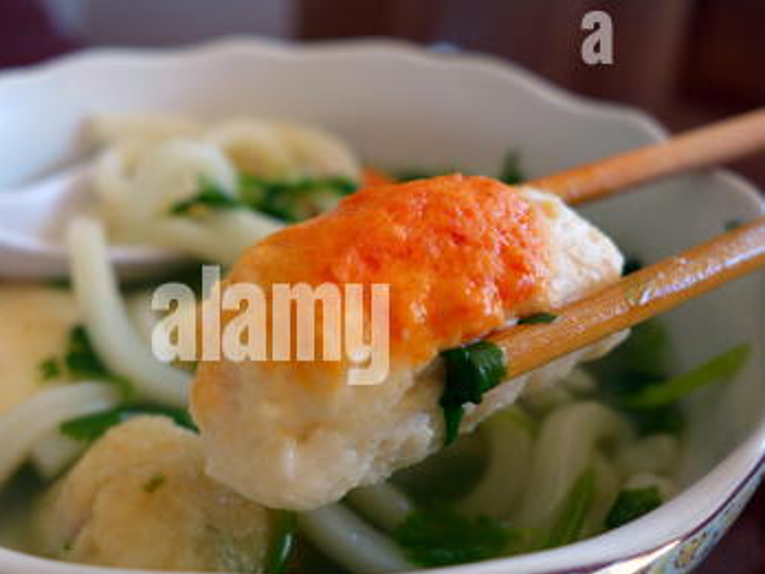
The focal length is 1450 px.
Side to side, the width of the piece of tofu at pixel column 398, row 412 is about 3.2 cm.
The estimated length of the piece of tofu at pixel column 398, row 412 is 5.5 cm.
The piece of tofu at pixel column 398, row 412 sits 18.2 cm from the camera.
